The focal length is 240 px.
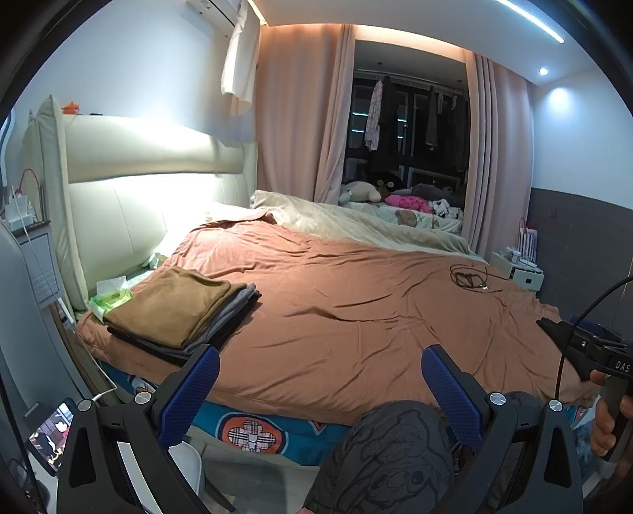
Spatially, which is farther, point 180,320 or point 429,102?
point 429,102

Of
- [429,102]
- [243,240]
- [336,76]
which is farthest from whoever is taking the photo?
[429,102]

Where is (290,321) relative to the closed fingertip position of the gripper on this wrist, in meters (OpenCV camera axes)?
(-0.070, 0.089, 0.481)

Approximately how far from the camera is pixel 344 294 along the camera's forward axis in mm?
799

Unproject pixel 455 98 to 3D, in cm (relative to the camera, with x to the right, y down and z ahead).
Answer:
(136.5, -172.7, 164.1)

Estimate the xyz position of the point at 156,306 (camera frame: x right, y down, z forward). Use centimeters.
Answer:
(-36.6, 7.5, 45.8)

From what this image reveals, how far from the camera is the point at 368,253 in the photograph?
1158 millimetres

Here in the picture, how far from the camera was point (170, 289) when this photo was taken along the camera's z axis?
559 millimetres

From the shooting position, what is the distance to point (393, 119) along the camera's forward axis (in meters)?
1.815

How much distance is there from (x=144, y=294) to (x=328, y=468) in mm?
572

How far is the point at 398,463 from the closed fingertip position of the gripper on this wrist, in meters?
0.238

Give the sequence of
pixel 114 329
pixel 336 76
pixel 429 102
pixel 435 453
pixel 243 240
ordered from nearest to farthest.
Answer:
pixel 435 453 → pixel 114 329 → pixel 243 240 → pixel 336 76 → pixel 429 102

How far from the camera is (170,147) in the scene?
86.9 centimetres

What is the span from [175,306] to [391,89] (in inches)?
93.29

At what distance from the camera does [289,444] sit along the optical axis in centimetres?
44.9

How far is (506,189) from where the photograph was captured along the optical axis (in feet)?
4.878

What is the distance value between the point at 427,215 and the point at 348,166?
2.989 feet

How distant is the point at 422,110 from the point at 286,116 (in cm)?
157.8

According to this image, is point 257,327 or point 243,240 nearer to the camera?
point 257,327

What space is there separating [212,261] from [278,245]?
0.367 metres

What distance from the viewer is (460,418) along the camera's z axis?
0.234 ft

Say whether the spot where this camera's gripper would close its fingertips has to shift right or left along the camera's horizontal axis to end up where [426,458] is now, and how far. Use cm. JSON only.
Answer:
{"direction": "right", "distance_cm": 13.3}

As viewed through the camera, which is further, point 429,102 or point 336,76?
point 429,102

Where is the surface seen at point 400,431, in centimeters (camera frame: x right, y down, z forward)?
(11.4, 21.8, 26.8)

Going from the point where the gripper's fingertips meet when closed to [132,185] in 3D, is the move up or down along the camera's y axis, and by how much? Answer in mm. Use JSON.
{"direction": "up", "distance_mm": 377}

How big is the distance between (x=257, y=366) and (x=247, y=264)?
0.541 meters

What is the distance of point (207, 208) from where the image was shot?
1.114 meters
